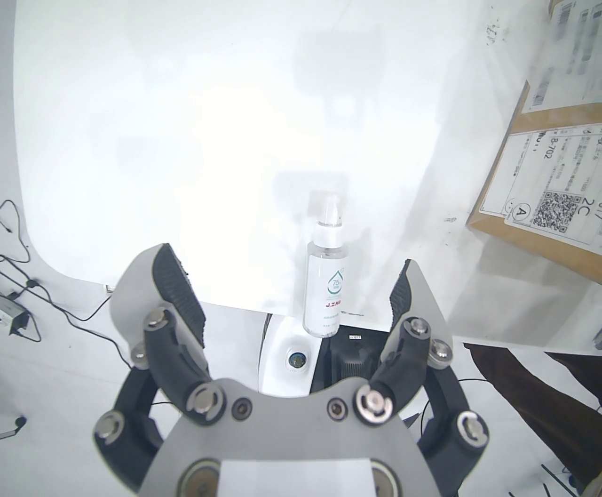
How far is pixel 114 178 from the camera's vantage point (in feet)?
0.662

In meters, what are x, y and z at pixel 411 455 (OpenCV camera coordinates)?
(0.029, 0.049, 0.050)

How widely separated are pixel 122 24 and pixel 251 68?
109 mm

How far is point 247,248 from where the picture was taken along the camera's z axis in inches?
9.11

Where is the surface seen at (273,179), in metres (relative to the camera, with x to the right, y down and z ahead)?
(-0.018, -0.066, 0.208)

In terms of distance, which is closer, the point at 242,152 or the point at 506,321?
the point at 242,152

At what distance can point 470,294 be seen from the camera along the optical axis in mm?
261

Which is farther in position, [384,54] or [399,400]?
[384,54]

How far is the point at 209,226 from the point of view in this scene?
22.2cm

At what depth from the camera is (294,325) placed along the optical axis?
616mm

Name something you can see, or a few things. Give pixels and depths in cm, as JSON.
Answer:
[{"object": "white nozzle", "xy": [329, 235], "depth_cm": 19.5}]

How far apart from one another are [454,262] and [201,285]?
28.2cm

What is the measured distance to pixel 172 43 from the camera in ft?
0.545

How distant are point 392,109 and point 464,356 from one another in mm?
1398

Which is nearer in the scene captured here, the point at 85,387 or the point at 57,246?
the point at 57,246

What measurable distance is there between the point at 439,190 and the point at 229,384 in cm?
24.3

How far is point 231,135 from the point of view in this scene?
193mm

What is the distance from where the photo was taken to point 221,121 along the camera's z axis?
0.618 feet
